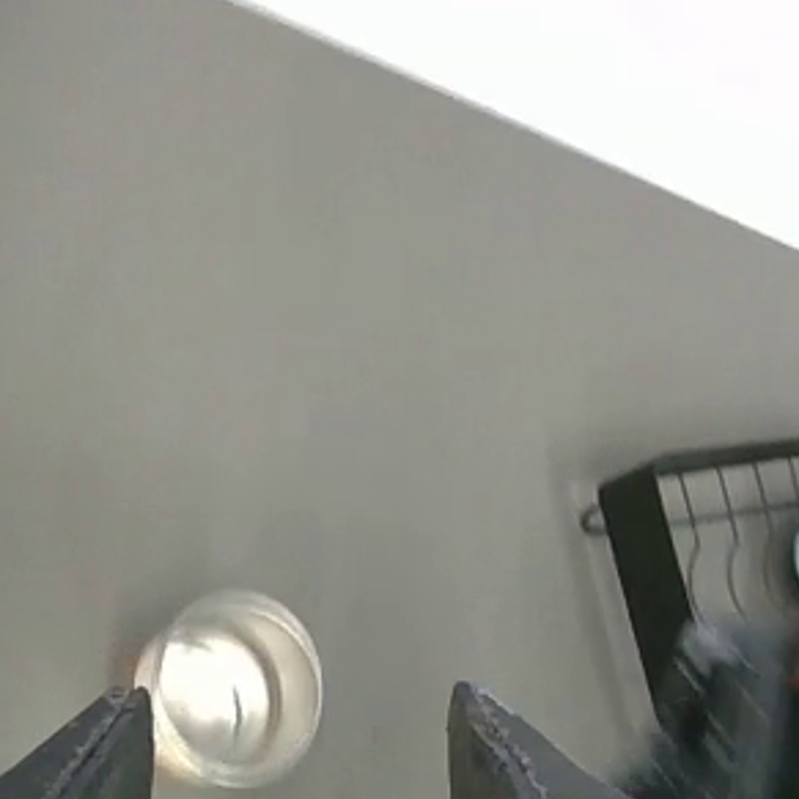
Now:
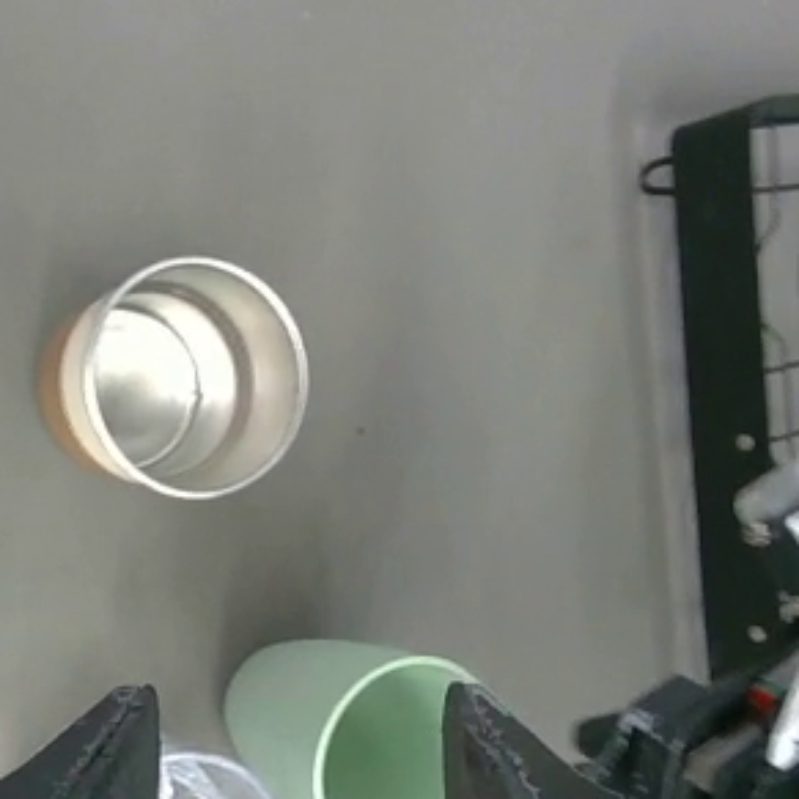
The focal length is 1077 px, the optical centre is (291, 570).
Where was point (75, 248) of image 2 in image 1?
[139, 604]
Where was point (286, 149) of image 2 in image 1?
[296, 522]
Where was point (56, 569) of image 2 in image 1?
out of view
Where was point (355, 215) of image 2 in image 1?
[353, 566]
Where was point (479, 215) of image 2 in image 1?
[452, 559]
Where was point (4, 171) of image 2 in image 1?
[85, 551]
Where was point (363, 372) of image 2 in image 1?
[371, 686]
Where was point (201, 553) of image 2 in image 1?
out of view
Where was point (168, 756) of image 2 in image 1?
out of view
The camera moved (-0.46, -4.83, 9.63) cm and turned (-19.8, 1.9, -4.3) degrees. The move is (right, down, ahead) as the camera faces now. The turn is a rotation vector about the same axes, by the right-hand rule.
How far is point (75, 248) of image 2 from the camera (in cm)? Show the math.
Match in image 1: (139, 604)
Lens distortion: small
Corrected for the turn = (139, 604) rotated by (19.8, -1.9, 4.3) degrees = (105, 206)
Disparity in y = 206 - 248 = -42 px
Pixels from centre = 206 - 570 = -364 px
Depth = (focal length × move down - pixels from centre × move ahead) / disparity = (1077 × (-4.83) - (-364) × 9.63) / (-42) = (-5201.91 - (-3505.32)) / (-42) = -1696.59 / (-42) = 40.4 cm
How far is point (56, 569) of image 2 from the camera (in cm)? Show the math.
Match in image 1: out of view, so can't triangulate
Depth by eye ≈ 41.6 cm
